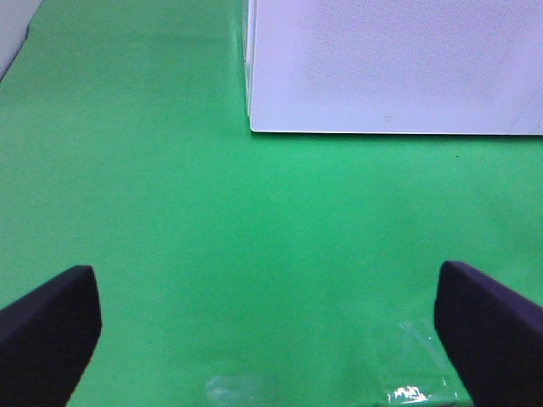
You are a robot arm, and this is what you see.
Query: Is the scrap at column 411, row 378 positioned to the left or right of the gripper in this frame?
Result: Right.
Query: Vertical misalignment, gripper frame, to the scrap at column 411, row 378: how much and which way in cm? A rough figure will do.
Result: Down by 20 cm.
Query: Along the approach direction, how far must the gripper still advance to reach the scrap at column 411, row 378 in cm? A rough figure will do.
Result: Roughly 16 cm.
